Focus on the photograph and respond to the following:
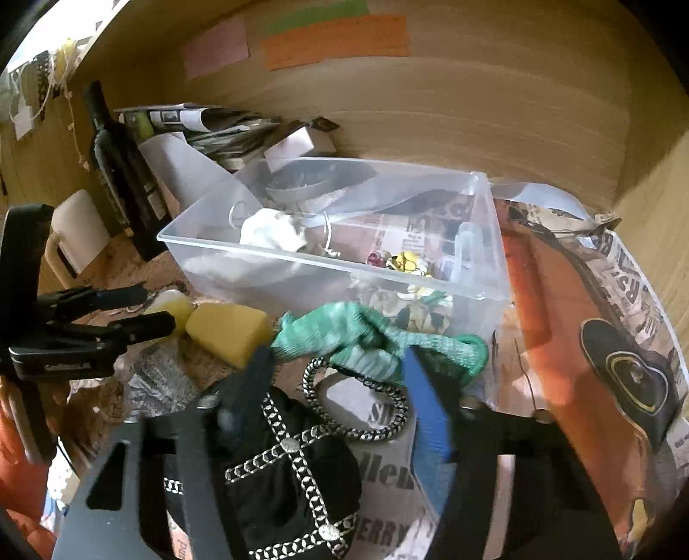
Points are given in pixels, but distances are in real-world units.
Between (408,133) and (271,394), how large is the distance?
0.335 meters

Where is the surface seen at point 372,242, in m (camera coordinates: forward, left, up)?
(0.267, -0.035, 0.043)

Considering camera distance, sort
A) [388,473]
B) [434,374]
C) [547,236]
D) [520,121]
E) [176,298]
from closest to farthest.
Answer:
[434,374]
[388,473]
[176,298]
[520,121]
[547,236]

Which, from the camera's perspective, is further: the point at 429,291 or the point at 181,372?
the point at 181,372

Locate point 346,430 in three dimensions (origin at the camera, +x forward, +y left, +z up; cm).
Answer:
(13.7, -0.5, -8.4)

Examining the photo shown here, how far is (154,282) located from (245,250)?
0.197 m

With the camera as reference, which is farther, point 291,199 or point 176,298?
point 291,199

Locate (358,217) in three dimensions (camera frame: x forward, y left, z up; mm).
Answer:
(300, -23, 78)

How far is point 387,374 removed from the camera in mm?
117

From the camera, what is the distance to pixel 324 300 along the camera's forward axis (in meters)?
0.164

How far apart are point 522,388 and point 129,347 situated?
0.923ft

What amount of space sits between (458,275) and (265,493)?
8.52 inches

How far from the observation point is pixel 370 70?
0.839 ft

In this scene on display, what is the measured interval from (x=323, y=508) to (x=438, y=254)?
229 millimetres

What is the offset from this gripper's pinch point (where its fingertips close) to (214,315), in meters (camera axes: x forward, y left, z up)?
(0.047, 0.090, 0.015)

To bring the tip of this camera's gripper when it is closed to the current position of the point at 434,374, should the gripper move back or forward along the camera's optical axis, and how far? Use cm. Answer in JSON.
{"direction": "back", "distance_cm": 4.0}

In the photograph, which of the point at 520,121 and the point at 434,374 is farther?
the point at 520,121

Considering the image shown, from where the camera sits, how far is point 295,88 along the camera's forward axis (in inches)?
11.95

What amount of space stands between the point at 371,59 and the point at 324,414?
1.237 feet

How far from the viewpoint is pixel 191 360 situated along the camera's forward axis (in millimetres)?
184

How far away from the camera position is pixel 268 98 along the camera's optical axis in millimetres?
324

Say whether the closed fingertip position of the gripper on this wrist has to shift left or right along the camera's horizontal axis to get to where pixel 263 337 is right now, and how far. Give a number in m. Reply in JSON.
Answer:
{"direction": "left", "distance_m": 0.050}

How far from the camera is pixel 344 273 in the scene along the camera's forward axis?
0.137 metres

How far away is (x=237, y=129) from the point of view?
273 mm

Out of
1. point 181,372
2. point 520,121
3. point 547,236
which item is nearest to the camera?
point 181,372

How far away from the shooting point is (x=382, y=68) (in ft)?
0.816

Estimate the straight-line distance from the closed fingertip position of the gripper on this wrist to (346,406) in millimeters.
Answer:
43
